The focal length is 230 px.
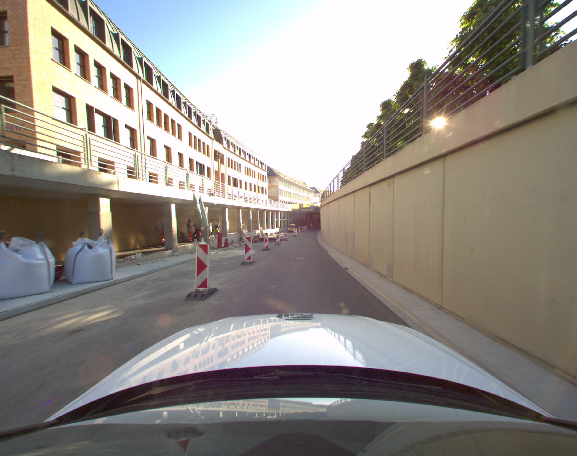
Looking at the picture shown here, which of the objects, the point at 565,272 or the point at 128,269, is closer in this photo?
the point at 565,272

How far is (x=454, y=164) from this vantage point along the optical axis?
3.50 metres

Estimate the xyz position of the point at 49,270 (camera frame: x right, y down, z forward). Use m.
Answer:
(-5.49, 0.96, 5.32)

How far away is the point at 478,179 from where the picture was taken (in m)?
3.03

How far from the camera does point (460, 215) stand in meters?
3.36

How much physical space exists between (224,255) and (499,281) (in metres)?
11.5

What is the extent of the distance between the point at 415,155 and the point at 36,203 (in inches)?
534

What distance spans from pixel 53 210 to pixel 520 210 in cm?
1473

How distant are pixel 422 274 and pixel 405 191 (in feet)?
6.04

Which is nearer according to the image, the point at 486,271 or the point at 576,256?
the point at 576,256

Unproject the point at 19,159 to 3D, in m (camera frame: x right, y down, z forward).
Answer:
(-5.85, -1.48, 5.03)

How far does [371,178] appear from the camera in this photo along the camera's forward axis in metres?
7.14

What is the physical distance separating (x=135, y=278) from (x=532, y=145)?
8835 mm

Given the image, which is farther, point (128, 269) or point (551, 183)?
point (128, 269)

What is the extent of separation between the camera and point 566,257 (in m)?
2.05

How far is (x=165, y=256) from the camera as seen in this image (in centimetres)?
1113

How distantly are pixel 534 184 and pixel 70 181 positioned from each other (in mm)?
9227

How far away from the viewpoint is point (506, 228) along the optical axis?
264 centimetres

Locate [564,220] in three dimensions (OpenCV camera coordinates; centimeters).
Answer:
(256, -7, 206)

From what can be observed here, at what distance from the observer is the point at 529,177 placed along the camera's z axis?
236cm

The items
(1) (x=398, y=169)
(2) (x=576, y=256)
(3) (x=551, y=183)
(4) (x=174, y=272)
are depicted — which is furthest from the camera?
(4) (x=174, y=272)

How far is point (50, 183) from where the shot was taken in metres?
5.83

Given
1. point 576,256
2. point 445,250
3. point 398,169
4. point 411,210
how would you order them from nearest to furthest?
point 576,256
point 445,250
point 411,210
point 398,169
